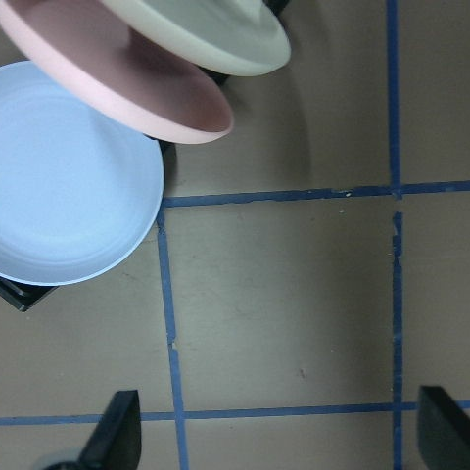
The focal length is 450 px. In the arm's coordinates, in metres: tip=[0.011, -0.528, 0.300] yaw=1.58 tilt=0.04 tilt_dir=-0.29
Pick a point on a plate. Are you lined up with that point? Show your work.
Plate: at (46, 188)
Where the gripper would land: (257, 245)
Offset right in the picture ≈ -0.205 m
Offset up in the picture ≈ 0.065 m
Picture right, in the arm's axes = (cos(yaw), sin(yaw)) = (cos(1.58), sin(1.58)) = (-0.009, 1.000)
Picture up, in the arm's axes = (-sin(yaw), cos(yaw)) = (-1.000, -0.009)
Move = offset right × picture right + offset up × picture up = -0.205 × (-0.009, 1.000) + 0.065 × (-1.000, -0.009) = (-0.063, -0.206) m
New position = tip + move = (0.011, -0.528) + (-0.063, -0.206) = (-0.052, -0.734) m
Length of the move = √((-0.063)² + (-0.206)²) = 0.215 m
Lined up (within 0.02 m)? 0.215 ≥ 0.02, so no
